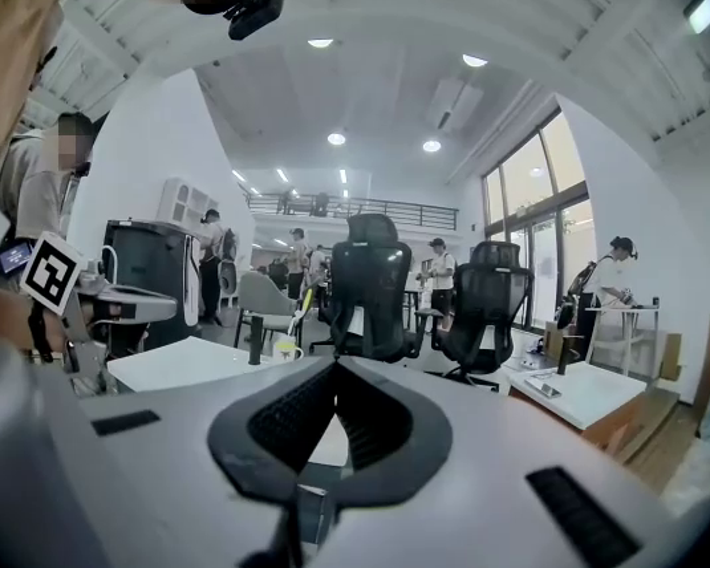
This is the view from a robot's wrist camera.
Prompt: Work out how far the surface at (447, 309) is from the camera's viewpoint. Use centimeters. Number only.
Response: 296.4

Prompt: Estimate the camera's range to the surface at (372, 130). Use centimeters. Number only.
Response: 481.7

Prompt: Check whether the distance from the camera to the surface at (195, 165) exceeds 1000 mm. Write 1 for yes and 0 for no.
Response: 1

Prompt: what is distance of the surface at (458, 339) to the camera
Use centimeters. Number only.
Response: 122.7

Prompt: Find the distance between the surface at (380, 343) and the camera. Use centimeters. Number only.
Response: 107.4

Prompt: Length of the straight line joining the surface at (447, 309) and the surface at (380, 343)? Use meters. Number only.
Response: 2.285

